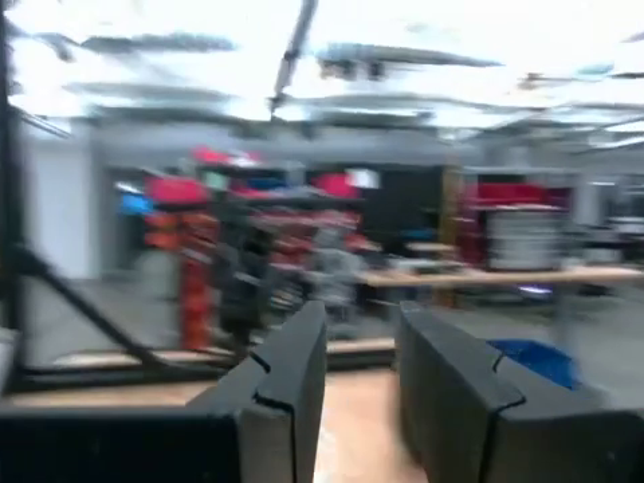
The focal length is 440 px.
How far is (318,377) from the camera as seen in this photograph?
0.082m

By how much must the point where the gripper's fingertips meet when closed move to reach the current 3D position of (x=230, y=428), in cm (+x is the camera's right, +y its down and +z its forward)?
(-1.7, -0.4, -7.5)

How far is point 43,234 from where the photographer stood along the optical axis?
5072 millimetres

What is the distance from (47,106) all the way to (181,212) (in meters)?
3.656

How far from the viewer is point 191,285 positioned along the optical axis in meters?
2.651

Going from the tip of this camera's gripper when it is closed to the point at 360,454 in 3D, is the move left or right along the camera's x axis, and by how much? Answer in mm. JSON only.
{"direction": "right", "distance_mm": 36}

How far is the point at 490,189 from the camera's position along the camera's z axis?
14.493ft

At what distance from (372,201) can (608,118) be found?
3.262 m

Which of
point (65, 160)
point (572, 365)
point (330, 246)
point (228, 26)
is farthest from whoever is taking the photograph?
point (65, 160)

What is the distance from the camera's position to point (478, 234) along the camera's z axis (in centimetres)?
278.5

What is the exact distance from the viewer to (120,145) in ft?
17.115

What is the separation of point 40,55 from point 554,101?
5.651 meters

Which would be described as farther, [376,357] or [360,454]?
[376,357]

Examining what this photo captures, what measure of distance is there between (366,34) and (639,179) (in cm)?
387.8

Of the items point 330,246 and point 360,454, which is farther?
point 330,246

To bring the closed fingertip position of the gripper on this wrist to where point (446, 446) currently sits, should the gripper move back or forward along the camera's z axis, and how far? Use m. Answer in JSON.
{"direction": "back", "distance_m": 0.035}

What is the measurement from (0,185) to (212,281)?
38.7 centimetres

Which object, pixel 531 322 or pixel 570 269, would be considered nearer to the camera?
pixel 570 269

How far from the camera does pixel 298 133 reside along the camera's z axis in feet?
17.245

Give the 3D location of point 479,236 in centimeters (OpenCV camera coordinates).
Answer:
(99.7, -3.0, 275.1)

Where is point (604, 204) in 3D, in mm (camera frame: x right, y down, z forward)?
(3499, -458, 5371)

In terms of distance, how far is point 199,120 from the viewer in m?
5.298

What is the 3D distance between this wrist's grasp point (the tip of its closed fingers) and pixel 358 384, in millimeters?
655

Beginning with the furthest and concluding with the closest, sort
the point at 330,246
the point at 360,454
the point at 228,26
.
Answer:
1. the point at 228,26
2. the point at 330,246
3. the point at 360,454

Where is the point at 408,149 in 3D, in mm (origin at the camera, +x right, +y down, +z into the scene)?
(1062, -1130, 5349)

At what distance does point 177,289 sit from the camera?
269.1cm

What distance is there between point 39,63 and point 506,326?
5.384 meters
